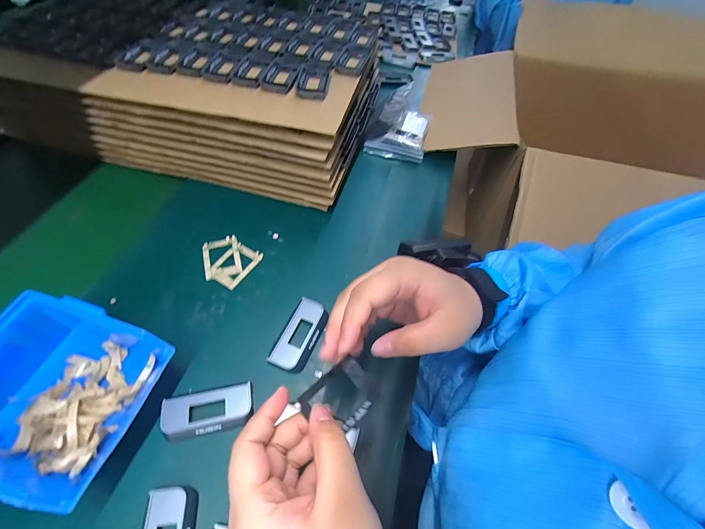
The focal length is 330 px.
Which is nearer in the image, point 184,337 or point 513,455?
point 513,455

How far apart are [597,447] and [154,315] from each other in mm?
377

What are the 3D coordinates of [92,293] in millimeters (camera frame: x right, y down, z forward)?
(-291, 33, 368)

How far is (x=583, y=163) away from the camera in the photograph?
17.25 inches

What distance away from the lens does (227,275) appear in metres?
0.373

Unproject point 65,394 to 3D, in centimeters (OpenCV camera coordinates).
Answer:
(-24.8, 11.2, 28.4)

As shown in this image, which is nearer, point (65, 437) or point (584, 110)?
point (65, 437)

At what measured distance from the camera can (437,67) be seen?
0.673 metres

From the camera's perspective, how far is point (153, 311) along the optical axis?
13.57 inches

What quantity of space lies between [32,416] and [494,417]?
0.357 metres

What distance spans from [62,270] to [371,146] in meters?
0.432

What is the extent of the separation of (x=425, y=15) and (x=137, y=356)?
37.07 inches

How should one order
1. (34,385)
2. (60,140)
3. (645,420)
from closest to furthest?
(645,420) → (34,385) → (60,140)

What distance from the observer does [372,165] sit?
51.0cm

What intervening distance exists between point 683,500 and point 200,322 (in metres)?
0.364

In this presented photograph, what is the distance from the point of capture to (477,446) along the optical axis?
0.218 meters

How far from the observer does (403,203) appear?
46.5 cm

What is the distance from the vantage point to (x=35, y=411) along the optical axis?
0.875ft

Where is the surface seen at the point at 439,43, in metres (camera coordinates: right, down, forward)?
(0.191, -0.483, 0.719)

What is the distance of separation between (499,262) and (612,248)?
87mm

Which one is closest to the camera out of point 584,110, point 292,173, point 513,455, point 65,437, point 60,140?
point 513,455

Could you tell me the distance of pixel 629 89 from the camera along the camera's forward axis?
0.611 m
